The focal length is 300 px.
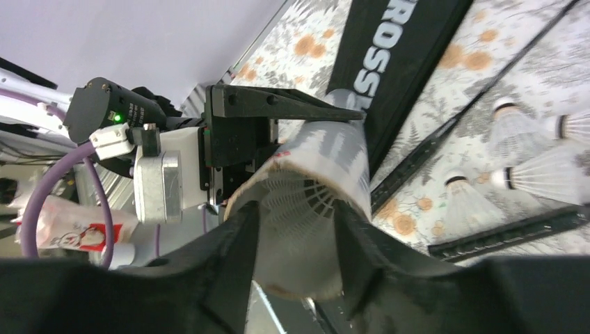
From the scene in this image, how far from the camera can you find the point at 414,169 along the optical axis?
1.353ft

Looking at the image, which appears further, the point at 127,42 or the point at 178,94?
the point at 178,94

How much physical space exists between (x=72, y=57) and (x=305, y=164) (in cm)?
69.6

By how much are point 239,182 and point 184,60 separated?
23.05 inches

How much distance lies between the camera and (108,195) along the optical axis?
0.892m

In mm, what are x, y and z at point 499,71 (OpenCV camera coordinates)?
(268, -132, 396)

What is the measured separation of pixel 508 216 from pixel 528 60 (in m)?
0.201

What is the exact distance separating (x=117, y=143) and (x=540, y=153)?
0.416 m

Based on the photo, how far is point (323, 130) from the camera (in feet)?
0.677

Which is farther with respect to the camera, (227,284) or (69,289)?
(227,284)

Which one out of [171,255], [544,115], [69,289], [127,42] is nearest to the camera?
[69,289]

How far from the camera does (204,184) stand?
0.232 metres

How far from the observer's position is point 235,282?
99 mm

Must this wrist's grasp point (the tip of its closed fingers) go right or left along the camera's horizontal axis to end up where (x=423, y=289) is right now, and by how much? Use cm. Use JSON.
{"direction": "right", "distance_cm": 2.1}

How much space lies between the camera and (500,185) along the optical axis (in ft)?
1.138

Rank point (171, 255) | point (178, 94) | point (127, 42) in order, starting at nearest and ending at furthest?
1. point (171, 255)
2. point (127, 42)
3. point (178, 94)

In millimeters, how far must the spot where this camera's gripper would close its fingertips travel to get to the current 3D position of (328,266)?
34

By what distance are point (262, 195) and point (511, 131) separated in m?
0.346

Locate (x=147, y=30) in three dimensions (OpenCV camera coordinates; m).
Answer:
(-0.324, -0.301, 0.640)

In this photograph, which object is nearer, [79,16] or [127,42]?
[79,16]

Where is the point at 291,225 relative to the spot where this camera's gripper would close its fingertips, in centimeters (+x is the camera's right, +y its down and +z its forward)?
(-0.3, 1.2, 1.7)

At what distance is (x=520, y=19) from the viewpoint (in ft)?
1.305

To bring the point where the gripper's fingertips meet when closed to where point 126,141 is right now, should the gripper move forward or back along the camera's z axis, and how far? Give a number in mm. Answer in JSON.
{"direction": "forward", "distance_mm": 27}

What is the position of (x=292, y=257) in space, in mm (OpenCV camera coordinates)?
(-3, 45, 156)

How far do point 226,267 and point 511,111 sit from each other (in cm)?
38.6

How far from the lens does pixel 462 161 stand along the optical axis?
0.392 m

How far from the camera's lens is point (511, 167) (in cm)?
34.2
